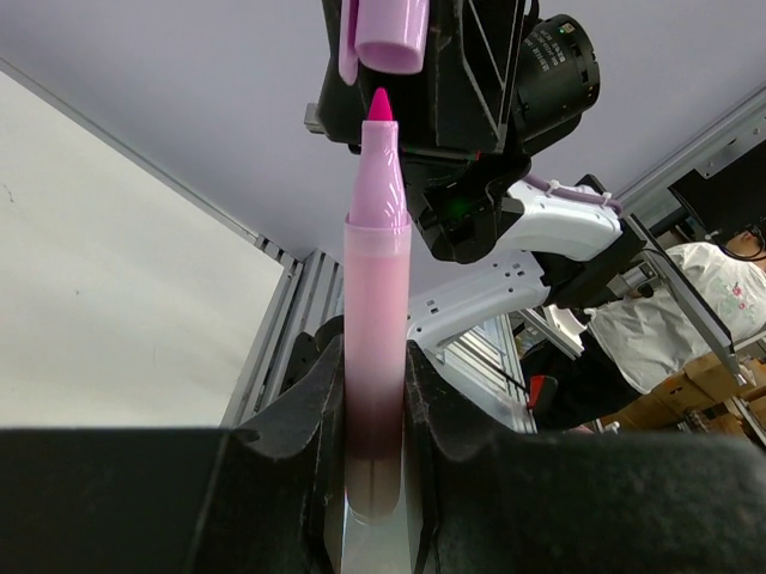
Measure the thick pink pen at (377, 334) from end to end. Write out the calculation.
True size ~ 10.0 cm
Edge pixels: (377, 91), (377, 520)
Size in the image = 520 - 91 = 429 px
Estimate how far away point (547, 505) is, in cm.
3.3
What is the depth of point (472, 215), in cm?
29.5
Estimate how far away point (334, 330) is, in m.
0.503
